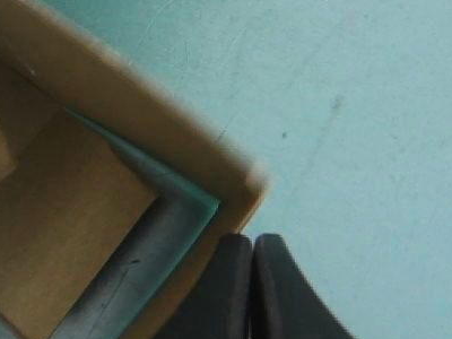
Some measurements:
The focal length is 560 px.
### How far do I need to slide sideways to line up with the box at (x=6, y=187)? In meters, please.
Around 0.125m to the left.

### What's the range from the camera to the box at (x=6, y=187)? In meters, please.
Looks like 0.291m.

